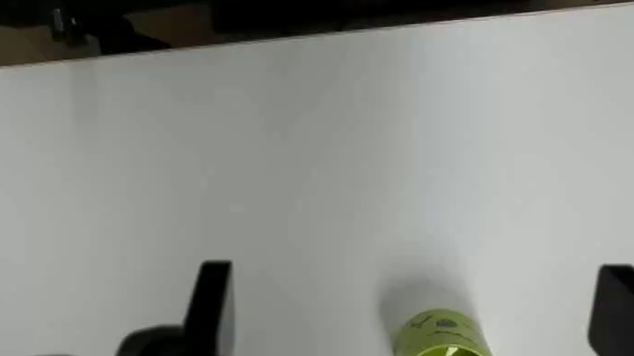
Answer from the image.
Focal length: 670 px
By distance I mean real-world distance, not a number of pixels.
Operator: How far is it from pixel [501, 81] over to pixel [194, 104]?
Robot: Pixel [501, 81] and pixel [194, 104] are 27.4 cm apart.
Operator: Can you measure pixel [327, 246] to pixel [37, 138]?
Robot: The segment joining pixel [327, 246] and pixel [37, 138] has a length of 29.6 cm.
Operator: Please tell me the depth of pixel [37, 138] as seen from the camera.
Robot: Relative to the camera, pixel [37, 138] sits at a depth of 63.5 cm.
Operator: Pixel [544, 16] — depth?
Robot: Pixel [544, 16] appears at a camera distance of 58.2 cm.
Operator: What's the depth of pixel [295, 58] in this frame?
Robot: Pixel [295, 58] lies at roughly 60.5 cm from the camera.
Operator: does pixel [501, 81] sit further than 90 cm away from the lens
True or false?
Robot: false
